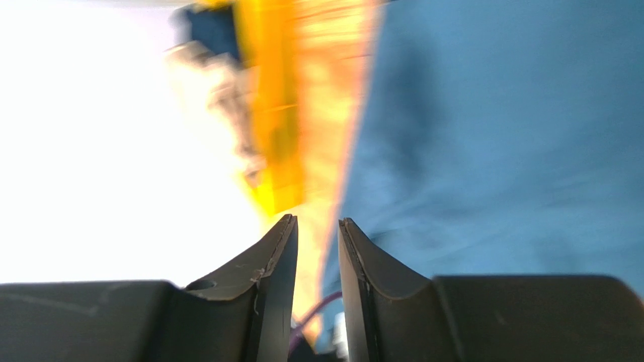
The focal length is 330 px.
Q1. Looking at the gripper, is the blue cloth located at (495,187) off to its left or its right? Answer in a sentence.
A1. In this image, the blue cloth located at (495,187) sits on the gripper's right.

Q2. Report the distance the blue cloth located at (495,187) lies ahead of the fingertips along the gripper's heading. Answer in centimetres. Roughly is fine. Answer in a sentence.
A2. To be level with the blue cloth located at (495,187), the gripper must still advance 5 centimetres.

